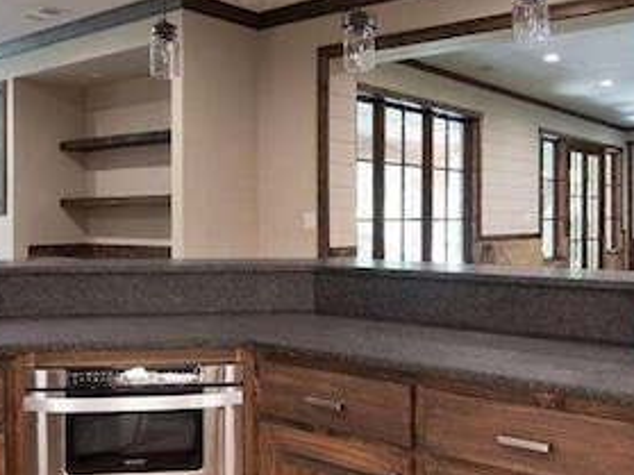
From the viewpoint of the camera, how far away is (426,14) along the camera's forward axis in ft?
15.9

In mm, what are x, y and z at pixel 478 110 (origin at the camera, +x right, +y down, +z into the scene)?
(1606, -1255, 8132)

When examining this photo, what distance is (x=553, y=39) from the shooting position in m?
6.46

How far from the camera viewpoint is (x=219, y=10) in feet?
17.7

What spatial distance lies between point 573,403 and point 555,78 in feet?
22.6

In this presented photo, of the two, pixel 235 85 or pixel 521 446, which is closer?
pixel 521 446

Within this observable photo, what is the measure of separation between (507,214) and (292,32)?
166 inches

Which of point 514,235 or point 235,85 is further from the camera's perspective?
point 514,235

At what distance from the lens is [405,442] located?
2081 millimetres

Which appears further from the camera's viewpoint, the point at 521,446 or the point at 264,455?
the point at 264,455

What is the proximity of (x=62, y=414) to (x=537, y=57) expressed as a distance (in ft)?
19.3

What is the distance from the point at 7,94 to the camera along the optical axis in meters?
6.61

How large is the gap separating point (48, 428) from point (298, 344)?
77 cm

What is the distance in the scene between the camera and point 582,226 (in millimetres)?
11452

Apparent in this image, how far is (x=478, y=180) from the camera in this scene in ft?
27.1

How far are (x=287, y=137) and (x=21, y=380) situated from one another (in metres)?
3.43

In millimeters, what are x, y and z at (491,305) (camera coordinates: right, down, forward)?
(576, 226, 2663)

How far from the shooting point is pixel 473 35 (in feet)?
15.2

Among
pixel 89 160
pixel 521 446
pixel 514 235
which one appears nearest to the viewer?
pixel 521 446

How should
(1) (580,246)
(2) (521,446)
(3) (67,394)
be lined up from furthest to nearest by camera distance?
1. (1) (580,246)
2. (3) (67,394)
3. (2) (521,446)

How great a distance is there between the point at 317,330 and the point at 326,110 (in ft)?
9.71

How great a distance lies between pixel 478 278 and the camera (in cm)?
267

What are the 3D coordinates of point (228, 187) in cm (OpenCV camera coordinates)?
(-59, -33, 551)
